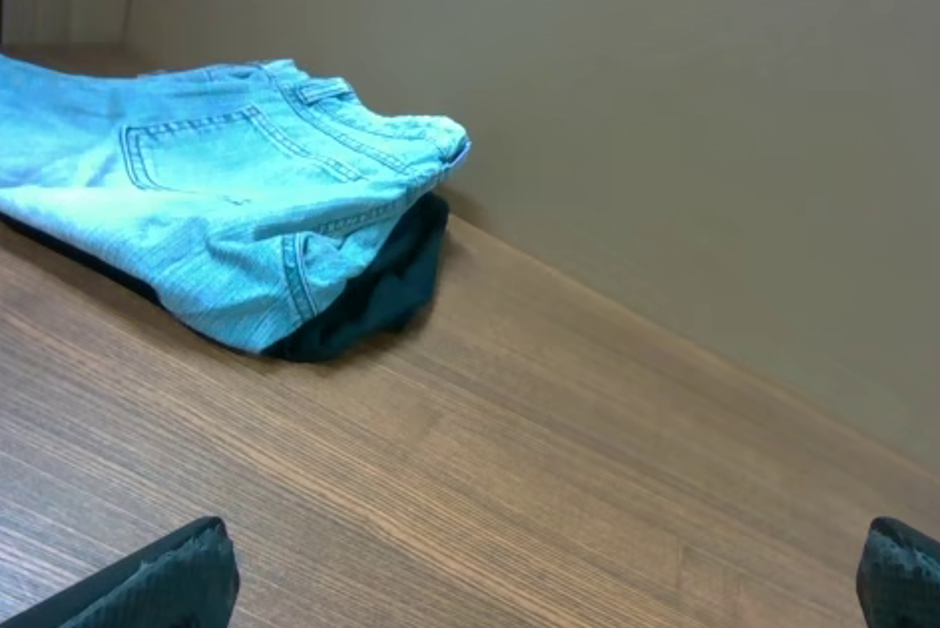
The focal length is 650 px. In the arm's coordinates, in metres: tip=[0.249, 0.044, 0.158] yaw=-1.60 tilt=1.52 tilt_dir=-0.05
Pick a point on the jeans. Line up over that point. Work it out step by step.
Jeans: pixel (222, 174)
Where the gripper would land: below the image
Offset right in the image ≈ -0.184 m
Offset up in the image ≈ 0.364 m
Image right, in the arm's axes = (cos(yaw), sin(yaw)) = (cos(-1.60), sin(-1.60)) = (-0.029, -1.000)
Image up, in the arm's axes = (-sin(yaw), cos(yaw)) = (1.000, -0.029)
Move = offset right · image right + offset up · image up = -0.184 · (-0.029, -1.000) + 0.364 · (1.000, -0.029) = (0.369, 0.173) m
Target = tip + move = (0.249, 0.044) + (0.369, 0.173) = (0.618, 0.217) m
Length of the move = √(0.369² + 0.173²) = 0.408 m
Already lined up (within 0.02 m)? 0.408 ≥ 0.02, so no
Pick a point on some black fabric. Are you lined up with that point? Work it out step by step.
Black fabric: pixel (389, 292)
Where the gripper would land: below the image
Offset right in the image ≈ -0.049 m
Offset up in the image ≈ 0.311 m
Image right, in the arm's axes = (cos(yaw), sin(yaw)) = (cos(-1.60), sin(-1.60)) = (-0.029, -1.000)
Image up, in the arm's axes = (-sin(yaw), cos(yaw)) = (1.000, -0.029)
Move = offset right · image right + offset up · image up = -0.049 · (-0.029, -1.000) + 0.311 · (1.000, -0.029) = (0.312, 0.040) m
Target = tip + move = (0.249, 0.044) + (0.312, 0.040) = (0.561, 0.084) m
Length of the move = √(0.312² + 0.040²) = 0.315 m
Lined up (within 0.02 m)? 0.315 ≥ 0.02, so no
